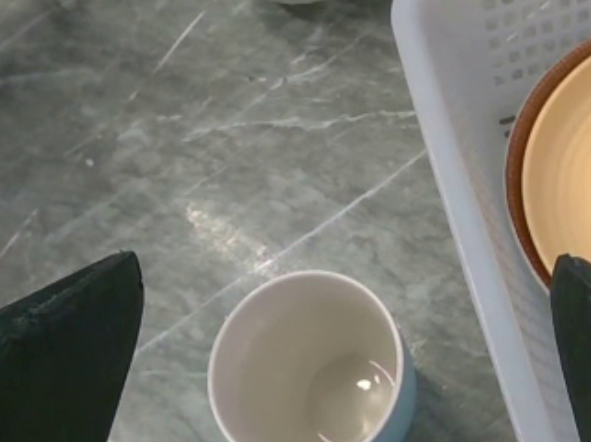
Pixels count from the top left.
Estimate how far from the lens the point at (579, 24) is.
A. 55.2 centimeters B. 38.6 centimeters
B.
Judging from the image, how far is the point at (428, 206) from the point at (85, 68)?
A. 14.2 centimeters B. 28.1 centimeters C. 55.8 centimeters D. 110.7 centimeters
B.
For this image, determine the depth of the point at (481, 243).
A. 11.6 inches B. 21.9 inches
A.
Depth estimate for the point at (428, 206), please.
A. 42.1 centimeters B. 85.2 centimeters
A.
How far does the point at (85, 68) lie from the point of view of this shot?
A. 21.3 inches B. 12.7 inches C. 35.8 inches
A.
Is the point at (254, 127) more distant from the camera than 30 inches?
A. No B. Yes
A.
